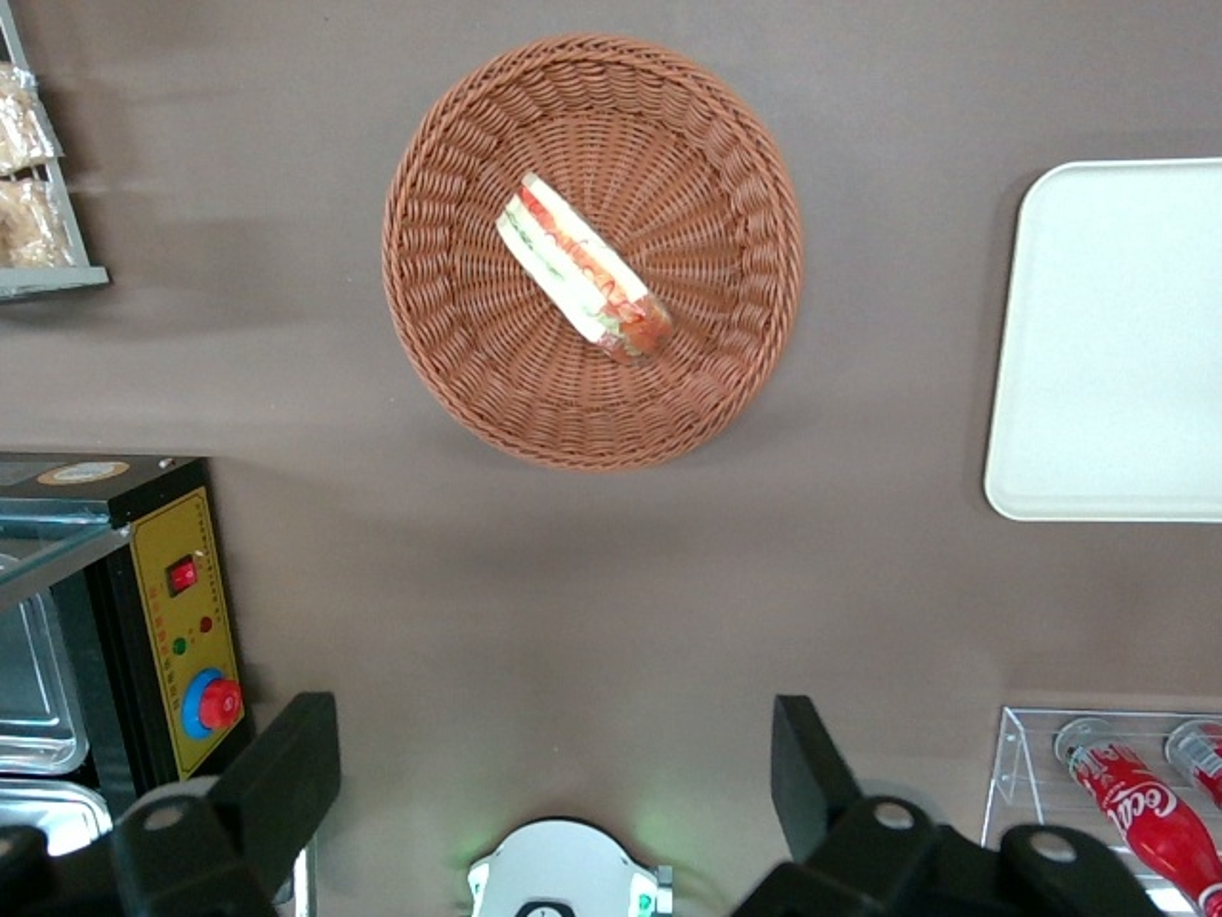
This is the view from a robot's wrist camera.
The left gripper takes the sandwich and the right gripper takes the reddish-brown woven basket at (459,344), both held across their width. Which gripper is opened further, left arm or right arm?
right arm
A snug case is made for the sandwich and another for the reddish-brown woven basket at (459,344). Which case should the gripper reach for to store the sandwich, the bigger box or the smaller box?
the smaller box
With x growing to the right, is centre_x minus the cream tray at (1117,344)'s x less than zero?
yes
